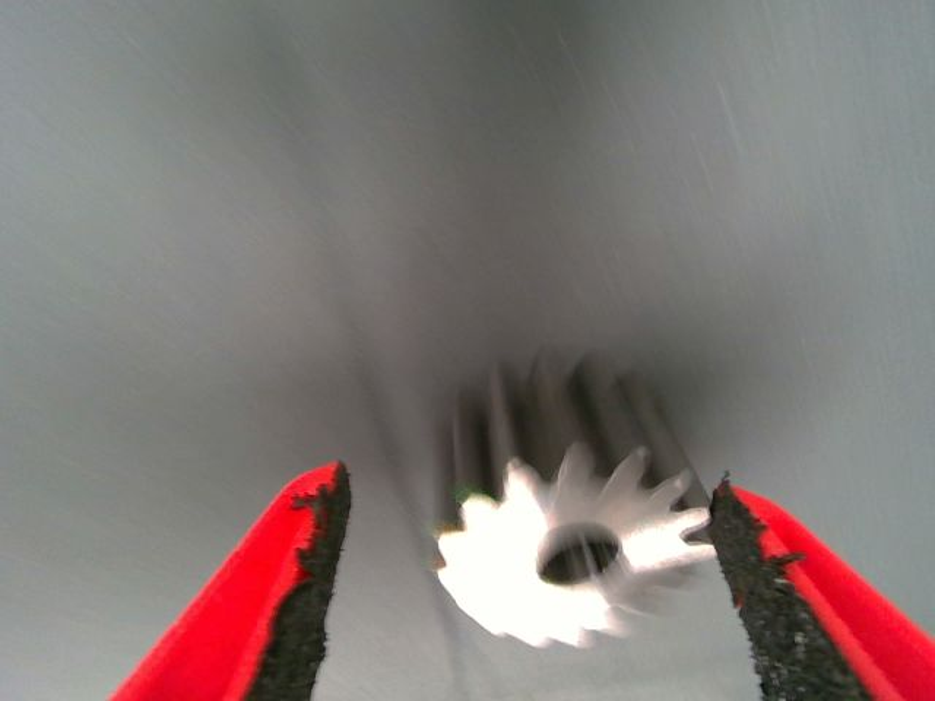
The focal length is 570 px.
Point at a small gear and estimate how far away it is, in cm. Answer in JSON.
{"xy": [621, 526], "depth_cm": 10.0}
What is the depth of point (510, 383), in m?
0.117
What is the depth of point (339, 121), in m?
0.087
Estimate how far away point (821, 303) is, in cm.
11.3
